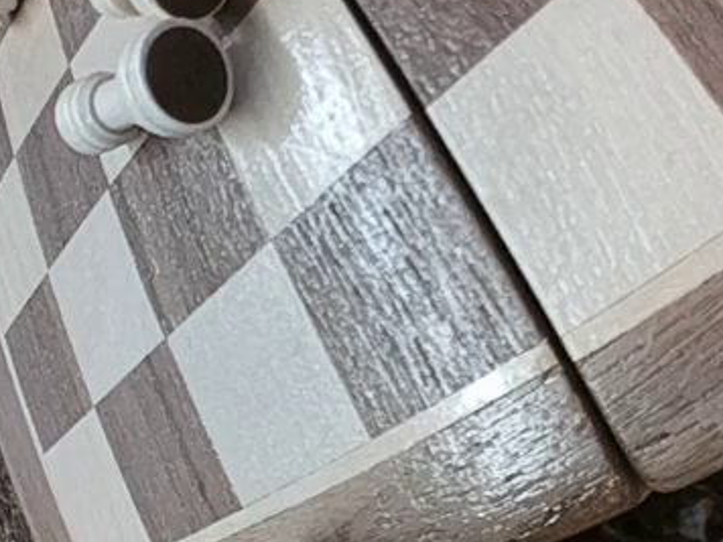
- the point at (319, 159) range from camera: 9.2 cm
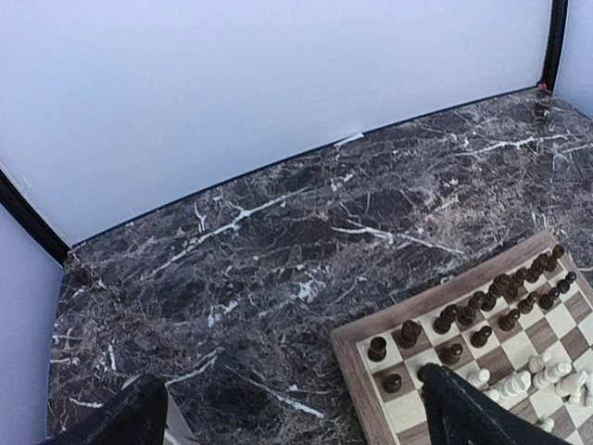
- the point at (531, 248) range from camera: 28.5 cm
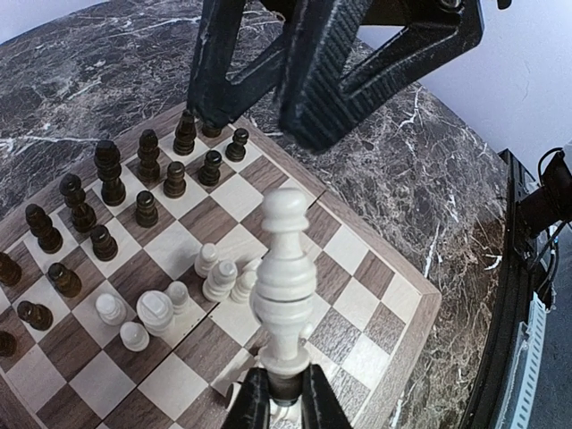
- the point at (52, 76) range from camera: 25.4 cm
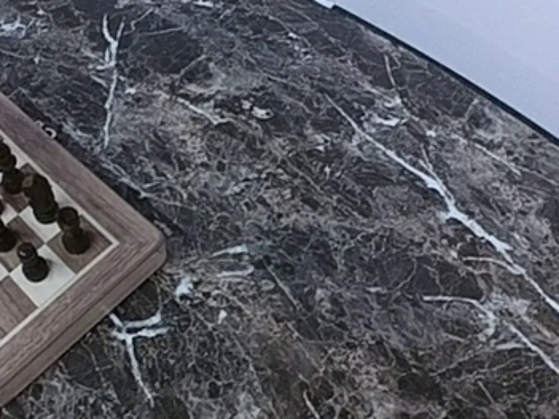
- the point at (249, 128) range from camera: 42.5 cm
